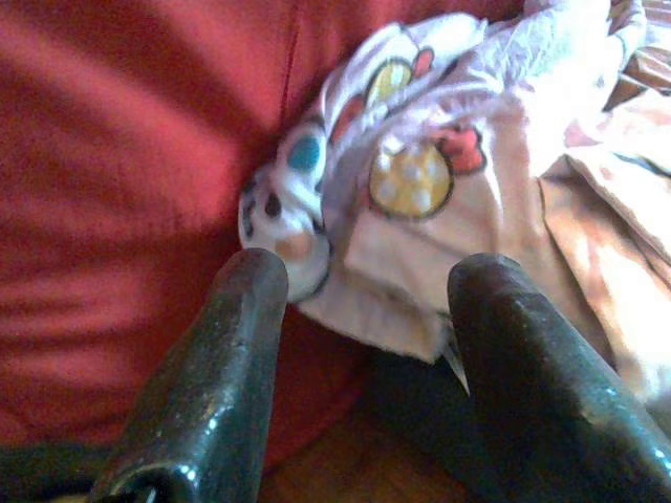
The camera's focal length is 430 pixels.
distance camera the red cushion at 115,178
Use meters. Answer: 0.23m
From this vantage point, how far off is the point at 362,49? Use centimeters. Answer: 35cm
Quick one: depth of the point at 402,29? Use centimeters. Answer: 39cm
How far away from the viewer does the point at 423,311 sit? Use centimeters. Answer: 32cm
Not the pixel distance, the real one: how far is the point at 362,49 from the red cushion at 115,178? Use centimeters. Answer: 23cm
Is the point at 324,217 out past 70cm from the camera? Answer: No
